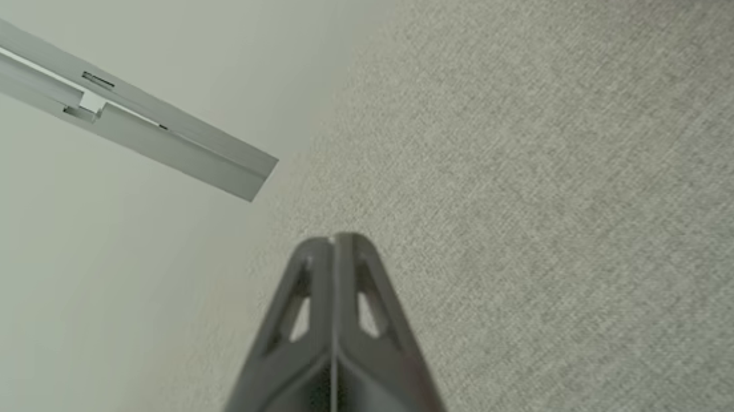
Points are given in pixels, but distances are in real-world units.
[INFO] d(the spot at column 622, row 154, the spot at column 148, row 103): 64 cm
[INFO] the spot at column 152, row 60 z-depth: 71 cm
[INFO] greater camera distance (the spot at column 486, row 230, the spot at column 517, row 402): the spot at column 486, row 230
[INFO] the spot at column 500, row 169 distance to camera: 24 cm
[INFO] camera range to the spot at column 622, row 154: 20 cm
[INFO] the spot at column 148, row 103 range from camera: 74 cm
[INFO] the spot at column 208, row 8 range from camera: 69 cm
